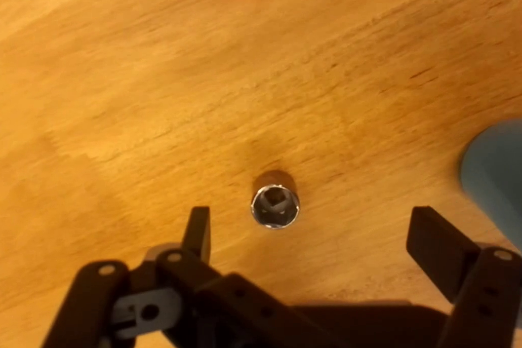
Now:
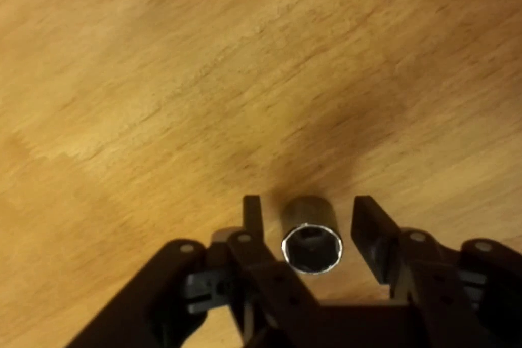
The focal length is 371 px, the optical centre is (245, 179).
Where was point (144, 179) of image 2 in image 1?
[147, 183]
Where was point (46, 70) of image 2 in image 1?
[86, 88]
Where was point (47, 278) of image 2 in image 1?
[45, 259]
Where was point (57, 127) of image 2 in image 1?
[85, 133]
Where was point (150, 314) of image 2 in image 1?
on the gripper
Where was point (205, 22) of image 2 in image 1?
[217, 73]
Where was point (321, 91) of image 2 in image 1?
[295, 135]
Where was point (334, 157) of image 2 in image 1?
[298, 185]
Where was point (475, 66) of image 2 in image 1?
[403, 133]
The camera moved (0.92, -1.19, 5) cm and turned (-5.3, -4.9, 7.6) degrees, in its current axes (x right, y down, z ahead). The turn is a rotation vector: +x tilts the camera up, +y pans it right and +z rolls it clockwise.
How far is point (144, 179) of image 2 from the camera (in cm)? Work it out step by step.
In image 1: (147, 183)
Lens distortion: small
With the camera's turn undone = (147, 183) rotated by (5.3, 4.9, -7.6) degrees = (179, 160)
Disparity in x = 179 - 144 = 35 px
Pixels from centre = 179 - 245 = -66 px
Depth = (focal length * move right - pixels from centre * move ahead) / disparity = (371 * 0.92 - (-66) * 5) / 35 = (341.32 - (-330)) / 35 = 671.32 / 35 = 19.2 cm
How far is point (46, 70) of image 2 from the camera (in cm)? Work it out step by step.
In image 1: (86, 88)
Lens distortion: small
With the camera's turn undone = (86, 88) rotated by (5.3, 4.9, -7.6) degrees = (106, 74)
Disparity in x = 106 - 46 = 60 px
Pixels from centre = 106 - 245 = -139 px
Depth = (focal length * move right - pixels from centre * move ahead) / disparity = (371 * 0.92 - (-139) * 5) / 60 = (341.32 - (-695)) / 60 = 1036.32 / 60 = 17.3 cm
